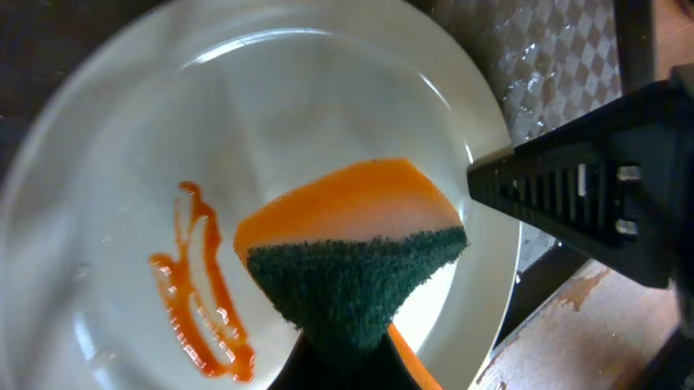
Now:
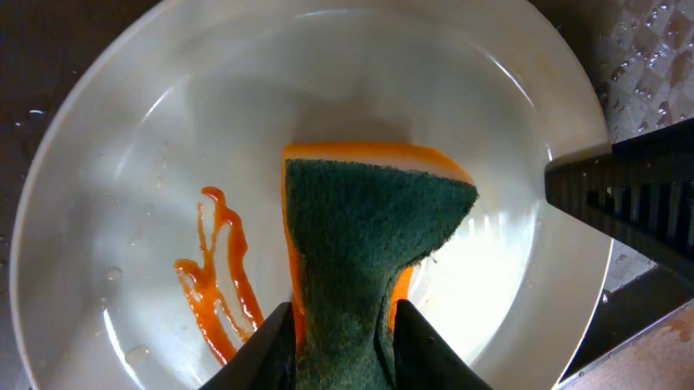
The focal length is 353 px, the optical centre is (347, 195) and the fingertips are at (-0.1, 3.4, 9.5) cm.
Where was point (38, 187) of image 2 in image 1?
[24, 189]
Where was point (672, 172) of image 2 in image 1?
[555, 163]
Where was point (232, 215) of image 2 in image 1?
[208, 209]
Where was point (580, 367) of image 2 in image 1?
[506, 336]
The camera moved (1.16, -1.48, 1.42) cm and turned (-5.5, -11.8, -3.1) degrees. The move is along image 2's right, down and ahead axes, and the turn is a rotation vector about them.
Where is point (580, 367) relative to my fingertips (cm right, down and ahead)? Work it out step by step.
In image 1: (506, 336)
Lens distortion: small
With the camera's turn undone = (506, 336) rotated by (5.5, 11.8, 3.1) degrees = (588, 323)
Disparity in y = 323 − 367 = -44 px
Pixels from centre = 323 − 195 = 128 px
Depth = (focal length × move down − pixels from centre × move ahead) ÷ disparity = (353 × (-1.48) − 128 × 1.42) ÷ (-44) = (-522.44 − 181.76) ÷ (-44) = -704.2 ÷ (-44) = 16.0 cm
Right of the camera ≈ 10.7 cm
Down from the camera ≈ 7.9 cm
Offset = (right, down, depth) − fingertips = (10.7, 7.9, 16.0) − (-0.1, 3.4, 9.5) = (10.8, 4.5, 6.5) cm
Between the fingers? no
